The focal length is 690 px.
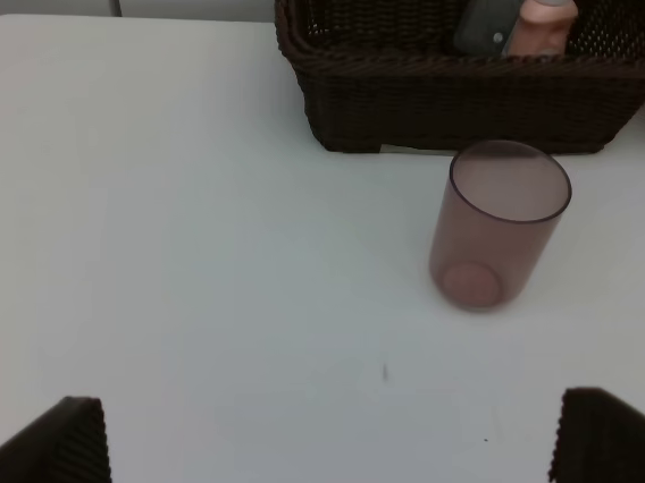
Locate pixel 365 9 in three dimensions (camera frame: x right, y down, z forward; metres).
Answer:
(0.038, -0.208, 0.622)

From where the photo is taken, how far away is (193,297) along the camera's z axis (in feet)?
1.449

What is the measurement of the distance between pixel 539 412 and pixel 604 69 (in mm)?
228

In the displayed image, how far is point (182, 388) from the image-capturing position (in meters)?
0.399

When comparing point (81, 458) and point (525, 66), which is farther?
point (525, 66)

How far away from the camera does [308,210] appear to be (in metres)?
0.499

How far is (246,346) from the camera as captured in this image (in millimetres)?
420

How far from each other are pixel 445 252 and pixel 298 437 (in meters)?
0.142

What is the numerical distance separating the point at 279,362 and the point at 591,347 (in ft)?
0.638

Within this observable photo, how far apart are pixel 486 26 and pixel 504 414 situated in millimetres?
322

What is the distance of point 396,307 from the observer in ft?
1.465

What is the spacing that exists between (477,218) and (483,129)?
159mm

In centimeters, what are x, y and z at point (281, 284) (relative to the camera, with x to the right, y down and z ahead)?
(-2.7, 2.8, 45.3)

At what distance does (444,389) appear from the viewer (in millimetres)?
410

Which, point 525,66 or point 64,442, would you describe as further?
point 525,66

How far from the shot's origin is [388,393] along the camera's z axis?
405 mm

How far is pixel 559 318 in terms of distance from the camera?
449 millimetres

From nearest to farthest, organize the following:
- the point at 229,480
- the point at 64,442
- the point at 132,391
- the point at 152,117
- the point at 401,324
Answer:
the point at 64,442 < the point at 229,480 < the point at 132,391 < the point at 401,324 < the point at 152,117

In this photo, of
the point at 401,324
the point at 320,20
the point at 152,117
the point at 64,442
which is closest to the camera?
the point at 64,442

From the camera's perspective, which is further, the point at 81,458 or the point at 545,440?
the point at 545,440

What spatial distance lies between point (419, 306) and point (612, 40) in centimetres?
29.4

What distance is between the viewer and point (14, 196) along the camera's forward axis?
0.488 m

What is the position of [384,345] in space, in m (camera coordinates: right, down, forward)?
(0.038, 0.064, 0.427)
